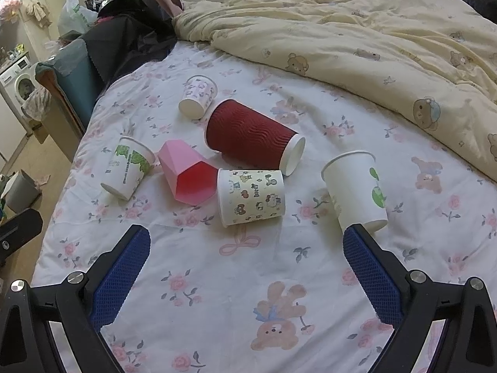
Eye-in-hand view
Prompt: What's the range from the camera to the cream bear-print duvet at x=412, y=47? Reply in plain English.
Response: Depth: 418 mm.

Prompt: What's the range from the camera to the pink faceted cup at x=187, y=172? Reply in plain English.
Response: Depth: 291 mm.

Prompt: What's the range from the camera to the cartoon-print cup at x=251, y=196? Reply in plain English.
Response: Depth: 252 mm.

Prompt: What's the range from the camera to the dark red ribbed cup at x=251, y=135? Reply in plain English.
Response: Depth: 324 mm.

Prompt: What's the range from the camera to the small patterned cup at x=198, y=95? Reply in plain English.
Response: Depth: 438 mm.

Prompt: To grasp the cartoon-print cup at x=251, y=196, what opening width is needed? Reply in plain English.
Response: Just about 71 mm.

